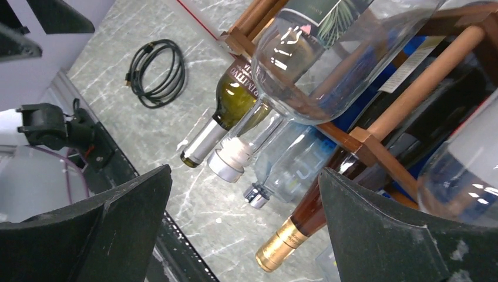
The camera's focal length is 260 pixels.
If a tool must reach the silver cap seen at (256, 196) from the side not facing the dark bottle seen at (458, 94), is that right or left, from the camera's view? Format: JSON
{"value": "left"}
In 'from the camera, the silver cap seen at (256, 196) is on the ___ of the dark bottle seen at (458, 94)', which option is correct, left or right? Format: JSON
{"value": "left"}
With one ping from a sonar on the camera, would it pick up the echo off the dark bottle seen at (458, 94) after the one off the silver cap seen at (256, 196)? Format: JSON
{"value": "no"}
